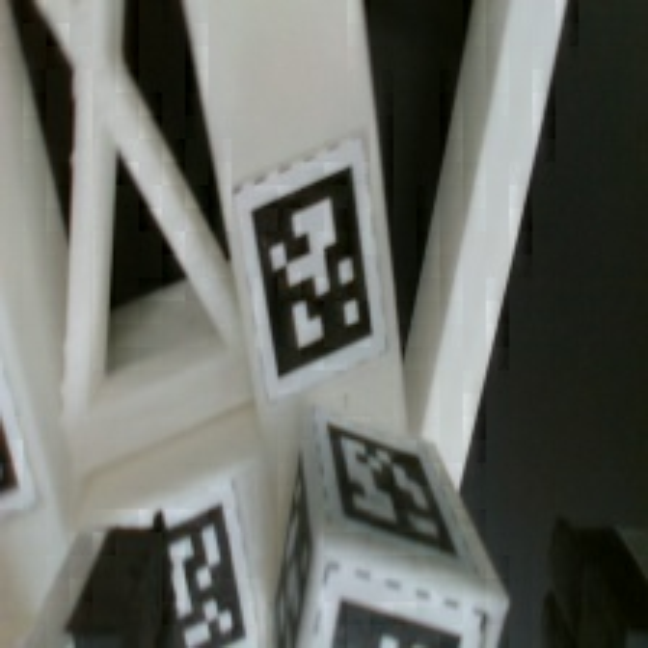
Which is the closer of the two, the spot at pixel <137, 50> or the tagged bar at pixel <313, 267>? The tagged bar at pixel <313, 267>
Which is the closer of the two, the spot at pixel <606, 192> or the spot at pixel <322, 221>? The spot at pixel <322, 221>
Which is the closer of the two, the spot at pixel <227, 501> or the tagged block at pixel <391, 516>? The tagged block at pixel <391, 516>
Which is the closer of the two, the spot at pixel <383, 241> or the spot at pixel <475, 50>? The spot at pixel <383, 241>
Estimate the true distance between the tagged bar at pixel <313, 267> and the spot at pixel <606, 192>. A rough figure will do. 170 mm
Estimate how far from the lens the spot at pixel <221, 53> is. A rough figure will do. 84 mm
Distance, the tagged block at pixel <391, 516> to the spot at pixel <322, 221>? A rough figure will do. 35 mm
